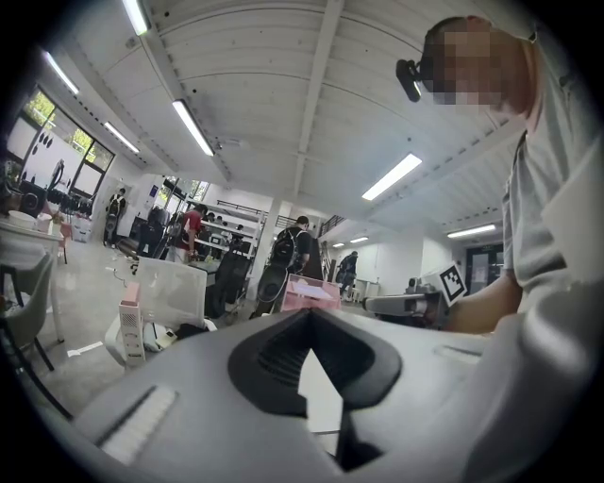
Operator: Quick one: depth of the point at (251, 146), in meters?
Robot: about 2.21 meters
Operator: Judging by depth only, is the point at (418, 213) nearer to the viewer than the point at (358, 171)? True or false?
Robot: false
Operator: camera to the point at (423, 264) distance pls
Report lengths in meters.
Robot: about 2.76 meters
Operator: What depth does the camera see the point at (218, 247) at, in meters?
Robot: about 2.78 meters
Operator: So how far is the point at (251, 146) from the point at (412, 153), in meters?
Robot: about 2.49 meters
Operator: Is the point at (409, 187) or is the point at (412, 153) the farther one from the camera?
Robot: the point at (409, 187)
